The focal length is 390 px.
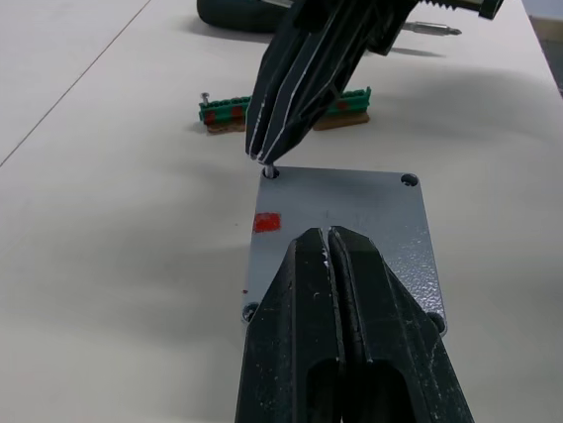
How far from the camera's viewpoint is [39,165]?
231 mm

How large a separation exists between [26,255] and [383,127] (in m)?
0.211

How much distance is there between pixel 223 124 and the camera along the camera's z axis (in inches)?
9.51

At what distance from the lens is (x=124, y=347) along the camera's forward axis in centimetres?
16.0

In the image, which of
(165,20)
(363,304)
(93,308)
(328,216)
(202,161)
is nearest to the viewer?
(363,304)

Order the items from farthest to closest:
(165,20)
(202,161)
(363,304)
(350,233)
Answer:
(165,20) > (202,161) > (350,233) > (363,304)

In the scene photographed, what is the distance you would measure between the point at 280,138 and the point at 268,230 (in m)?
0.043

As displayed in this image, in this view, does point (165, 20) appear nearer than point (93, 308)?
No

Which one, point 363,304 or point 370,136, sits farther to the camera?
point 370,136

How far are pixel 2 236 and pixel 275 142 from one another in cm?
15.2

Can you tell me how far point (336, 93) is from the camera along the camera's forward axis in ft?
0.511

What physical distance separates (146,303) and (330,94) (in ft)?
0.392

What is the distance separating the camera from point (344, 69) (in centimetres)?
15.6

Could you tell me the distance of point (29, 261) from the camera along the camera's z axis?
0.188 m

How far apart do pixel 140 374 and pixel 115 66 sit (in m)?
0.235

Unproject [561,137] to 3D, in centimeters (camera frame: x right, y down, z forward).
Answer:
(18.1, -4.8, 24.4)

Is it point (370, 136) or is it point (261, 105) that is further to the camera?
point (370, 136)

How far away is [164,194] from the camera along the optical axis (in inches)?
8.22

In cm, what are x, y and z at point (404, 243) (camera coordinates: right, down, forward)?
(4.2, 1.1, 13.0)

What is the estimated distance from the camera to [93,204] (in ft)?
0.690

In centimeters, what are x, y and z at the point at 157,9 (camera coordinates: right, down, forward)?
(-11.2, -18.3, 34.9)

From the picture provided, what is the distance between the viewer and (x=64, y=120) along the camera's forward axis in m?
0.257

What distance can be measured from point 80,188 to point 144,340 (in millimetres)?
104
